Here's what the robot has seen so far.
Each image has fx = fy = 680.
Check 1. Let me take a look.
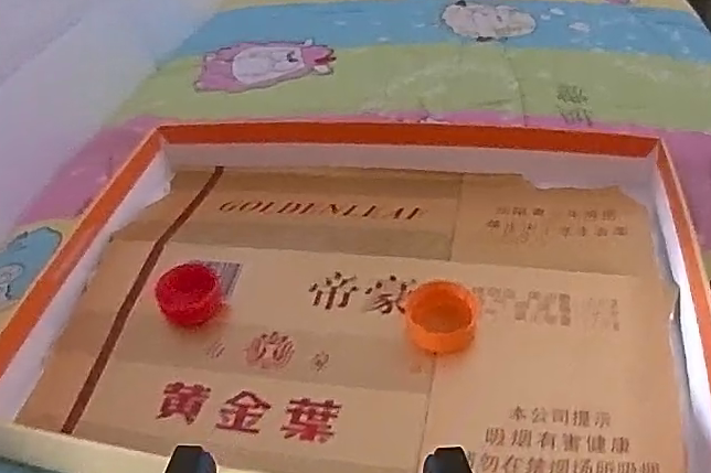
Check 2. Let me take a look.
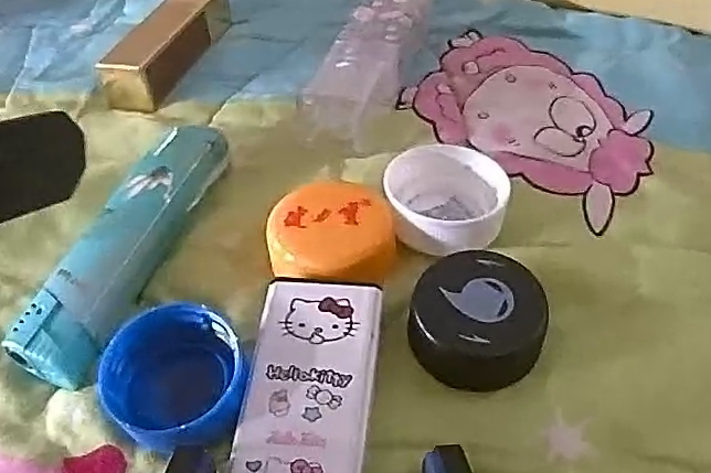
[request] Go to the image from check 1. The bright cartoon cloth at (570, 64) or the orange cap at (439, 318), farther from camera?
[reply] the bright cartoon cloth
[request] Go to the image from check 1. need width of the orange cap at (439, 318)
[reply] 0.03 m
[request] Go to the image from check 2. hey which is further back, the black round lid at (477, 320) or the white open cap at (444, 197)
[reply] the white open cap
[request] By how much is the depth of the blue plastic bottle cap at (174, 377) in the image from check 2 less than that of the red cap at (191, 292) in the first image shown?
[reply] 0.18 m
